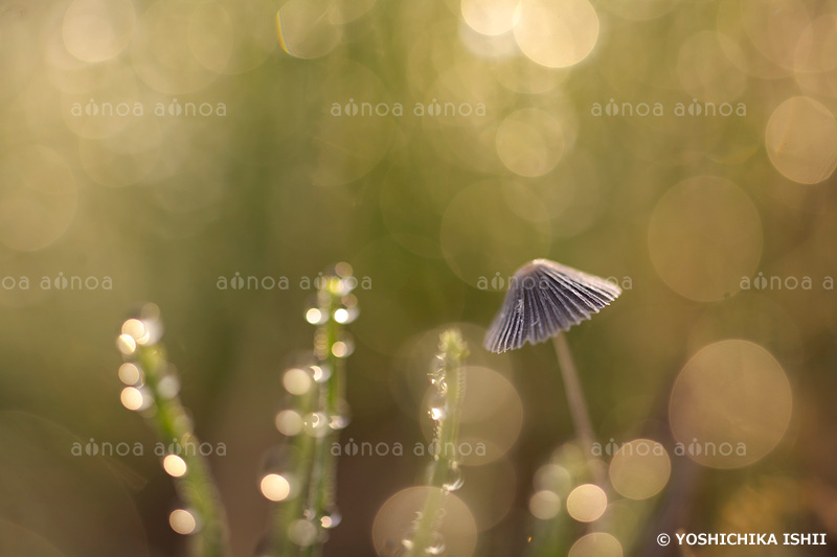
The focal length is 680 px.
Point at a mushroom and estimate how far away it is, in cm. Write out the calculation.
Location: (546, 320)
Opposite edges: (538, 259), (586, 449)
Span in the image = √((586 − 538)² + (449 − 259)²) = 196 px
Physical span ≈ 1.8 cm
Distance = focal length × physical span / span in the image = 680 × 1.8 / 196 = 6.2 cm
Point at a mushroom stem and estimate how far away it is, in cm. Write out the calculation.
Location: (575, 399)
Opposite edges: (558, 333), (600, 484)
Span in the image = √((600 − 558)² + (484 − 333)²) = 157 px
Physical span ≈ 1.4 cm
Distance = focal length × physical span / span in the image = 680 × 1.4 / 157 = 6.1 cm
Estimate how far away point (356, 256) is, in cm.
9.2
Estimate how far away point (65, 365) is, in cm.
8.9
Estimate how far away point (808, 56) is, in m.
0.09
